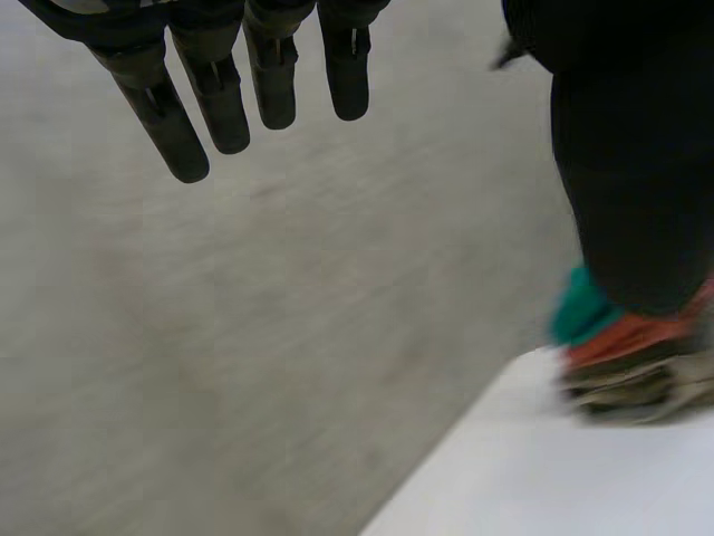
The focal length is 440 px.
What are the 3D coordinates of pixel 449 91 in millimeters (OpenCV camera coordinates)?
(239, -477, 1151)

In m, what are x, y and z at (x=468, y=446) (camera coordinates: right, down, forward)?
(0.187, 0.297, 0.744)

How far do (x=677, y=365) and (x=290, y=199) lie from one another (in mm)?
630

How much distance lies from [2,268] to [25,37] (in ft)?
1.211

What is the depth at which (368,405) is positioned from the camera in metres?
0.764

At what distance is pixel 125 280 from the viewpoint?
0.629 metres

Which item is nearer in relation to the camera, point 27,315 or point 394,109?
point 27,315

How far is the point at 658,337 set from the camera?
0.511m

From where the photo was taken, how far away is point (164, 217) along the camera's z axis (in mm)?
686

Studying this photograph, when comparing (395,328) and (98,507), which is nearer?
(98,507)

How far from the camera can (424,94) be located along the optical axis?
1099 mm

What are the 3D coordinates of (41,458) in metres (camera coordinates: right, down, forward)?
(-0.382, 0.225, 0.524)

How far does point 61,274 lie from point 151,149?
0.796 feet

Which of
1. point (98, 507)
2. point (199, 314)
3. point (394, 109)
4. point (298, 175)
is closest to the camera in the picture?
point (98, 507)

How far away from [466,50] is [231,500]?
1.247 metres

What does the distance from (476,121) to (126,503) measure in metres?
1.118

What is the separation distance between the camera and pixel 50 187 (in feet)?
2.024

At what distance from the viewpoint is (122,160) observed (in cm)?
67.9

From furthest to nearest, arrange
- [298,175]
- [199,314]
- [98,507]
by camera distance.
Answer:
[298,175] → [199,314] → [98,507]

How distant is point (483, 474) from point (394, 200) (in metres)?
0.552

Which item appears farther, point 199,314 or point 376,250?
point 376,250

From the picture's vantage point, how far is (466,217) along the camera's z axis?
1040 mm

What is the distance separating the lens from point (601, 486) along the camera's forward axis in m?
0.484
